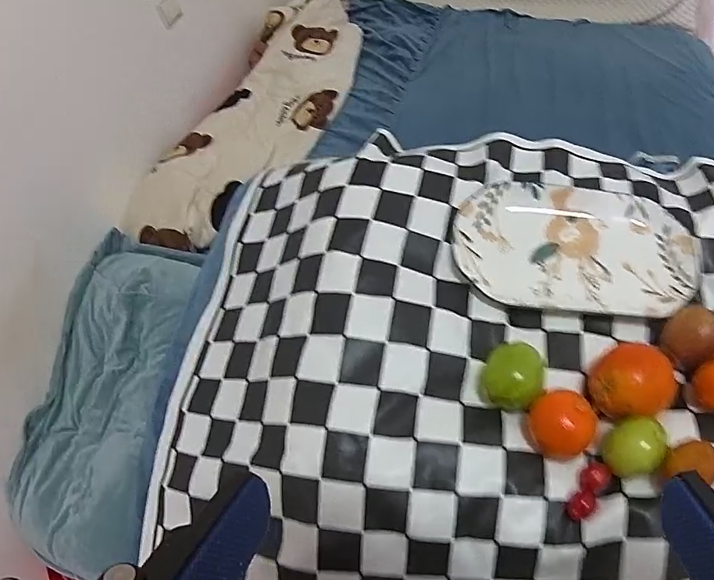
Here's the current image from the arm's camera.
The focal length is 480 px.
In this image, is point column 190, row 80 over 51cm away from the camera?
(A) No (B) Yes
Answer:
B
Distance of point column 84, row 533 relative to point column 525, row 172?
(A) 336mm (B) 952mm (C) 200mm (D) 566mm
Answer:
B
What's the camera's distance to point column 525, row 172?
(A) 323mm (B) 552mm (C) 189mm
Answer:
B
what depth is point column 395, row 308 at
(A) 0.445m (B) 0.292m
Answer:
A
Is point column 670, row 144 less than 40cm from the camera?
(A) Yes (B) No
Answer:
B
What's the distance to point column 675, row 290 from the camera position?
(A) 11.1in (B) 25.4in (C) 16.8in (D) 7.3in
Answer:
C
